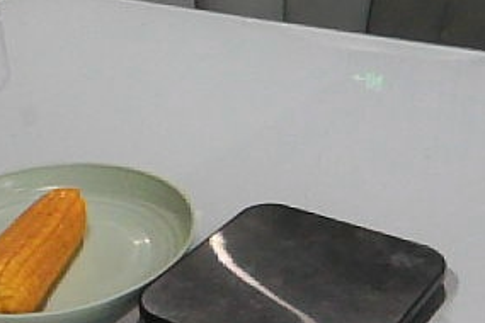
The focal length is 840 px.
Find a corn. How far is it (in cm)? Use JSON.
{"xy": [16, 272], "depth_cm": 49.5}
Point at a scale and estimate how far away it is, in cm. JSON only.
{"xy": [295, 303], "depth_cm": 45.3}
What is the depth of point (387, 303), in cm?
44.8
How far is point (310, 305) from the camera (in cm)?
45.1
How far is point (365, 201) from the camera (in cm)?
62.9
